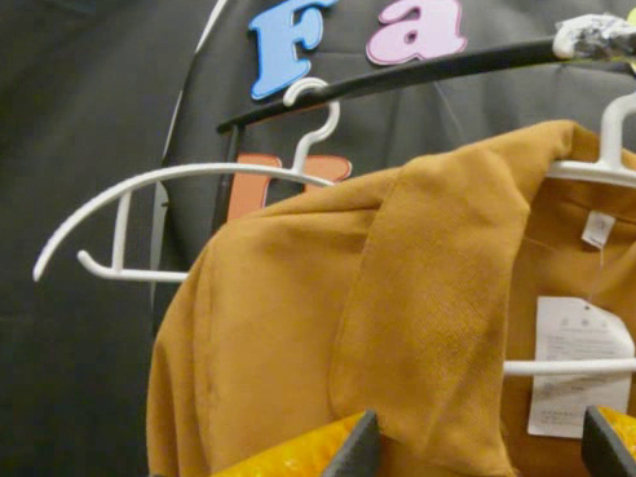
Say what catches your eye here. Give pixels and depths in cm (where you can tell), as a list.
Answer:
- brown collared shirt (437, 307): 12.9 cm
- empty white hanger (163, 172)

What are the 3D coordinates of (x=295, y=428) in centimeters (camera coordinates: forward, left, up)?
(14.0, 1.5, -7.6)

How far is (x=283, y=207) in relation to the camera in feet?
0.518

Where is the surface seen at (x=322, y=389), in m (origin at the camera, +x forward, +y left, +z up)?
(0.149, 0.002, -0.063)

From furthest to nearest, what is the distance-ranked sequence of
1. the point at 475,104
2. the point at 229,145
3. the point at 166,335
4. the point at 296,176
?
the point at 475,104 → the point at 229,145 → the point at 296,176 → the point at 166,335

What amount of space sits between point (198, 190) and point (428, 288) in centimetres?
86.4

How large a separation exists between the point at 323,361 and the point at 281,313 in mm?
25

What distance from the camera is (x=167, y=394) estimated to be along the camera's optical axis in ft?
0.540

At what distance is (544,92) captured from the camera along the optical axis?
0.636 m

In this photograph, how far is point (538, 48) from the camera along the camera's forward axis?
16.3 cm

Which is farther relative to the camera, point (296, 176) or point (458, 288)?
point (296, 176)

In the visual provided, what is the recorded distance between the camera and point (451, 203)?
0.134 metres

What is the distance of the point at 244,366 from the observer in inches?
5.56

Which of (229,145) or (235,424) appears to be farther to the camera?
(229,145)

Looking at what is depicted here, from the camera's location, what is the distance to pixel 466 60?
199 millimetres

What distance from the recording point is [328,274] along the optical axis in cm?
15.3

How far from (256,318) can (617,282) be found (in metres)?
0.156

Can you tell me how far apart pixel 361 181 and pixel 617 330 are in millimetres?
137
